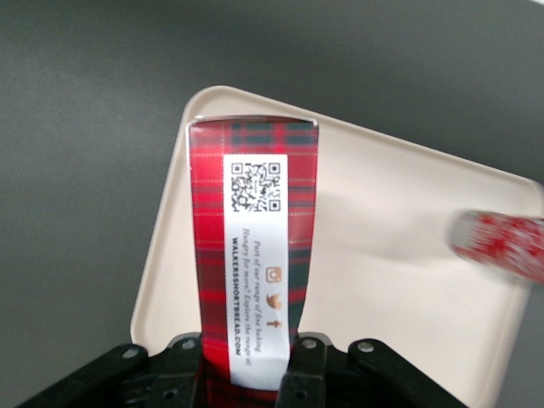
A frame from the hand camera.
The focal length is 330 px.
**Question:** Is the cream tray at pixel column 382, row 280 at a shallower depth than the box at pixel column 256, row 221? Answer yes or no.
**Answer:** No.

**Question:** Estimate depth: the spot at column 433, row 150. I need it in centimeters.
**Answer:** Roughly 33.0 cm.

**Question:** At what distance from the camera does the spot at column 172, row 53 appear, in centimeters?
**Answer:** The camera is 30.3 cm from the spot at column 172, row 53.

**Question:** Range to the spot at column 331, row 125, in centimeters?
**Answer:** Close to 32.1 cm.

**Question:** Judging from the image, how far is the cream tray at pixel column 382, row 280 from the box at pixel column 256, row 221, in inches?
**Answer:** Around 11.2 in, point to point.

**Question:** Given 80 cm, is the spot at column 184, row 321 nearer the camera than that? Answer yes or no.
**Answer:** Yes.

